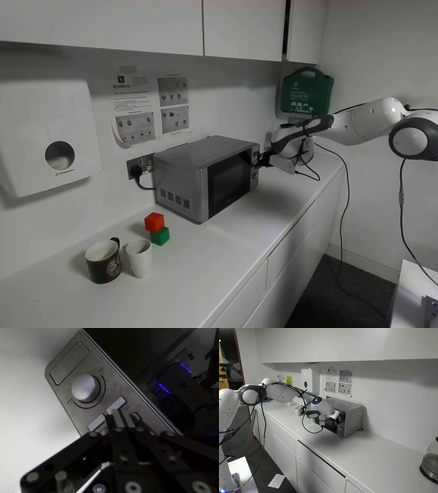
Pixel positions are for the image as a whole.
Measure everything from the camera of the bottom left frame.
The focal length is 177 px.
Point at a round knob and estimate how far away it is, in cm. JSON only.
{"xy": [84, 387], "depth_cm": 19.1}
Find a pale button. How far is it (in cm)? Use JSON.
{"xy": [115, 405], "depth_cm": 18.1}
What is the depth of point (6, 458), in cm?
40.7
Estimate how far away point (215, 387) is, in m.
0.150
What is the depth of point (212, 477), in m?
0.096
